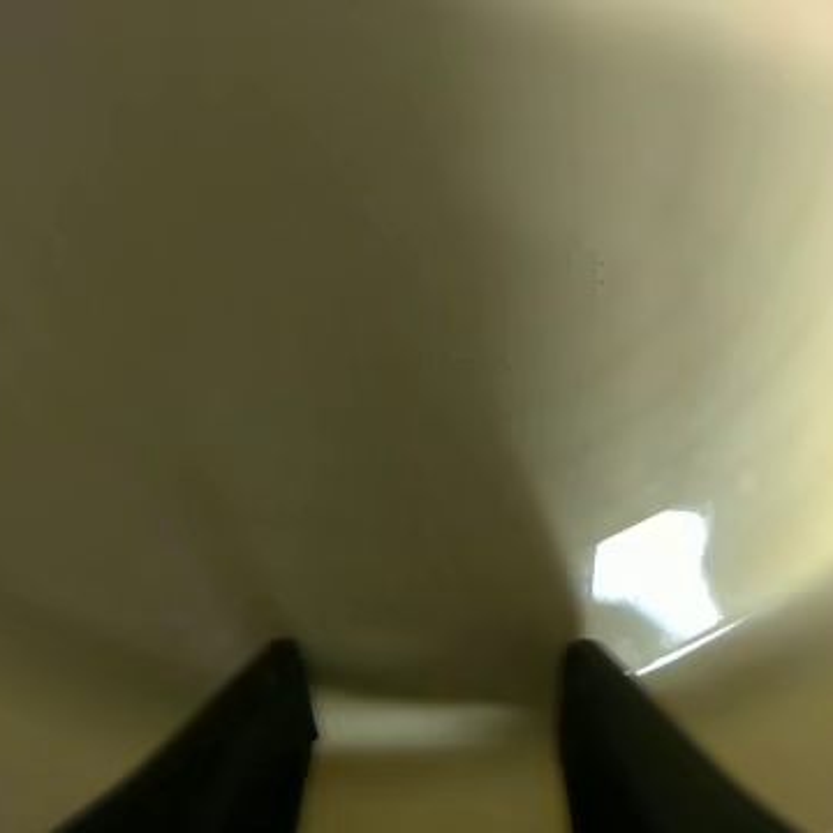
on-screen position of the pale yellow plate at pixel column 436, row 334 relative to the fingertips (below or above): above
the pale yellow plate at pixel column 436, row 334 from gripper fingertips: 0.044m
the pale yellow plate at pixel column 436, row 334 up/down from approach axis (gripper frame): 0.040m up
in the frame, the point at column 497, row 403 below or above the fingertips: above
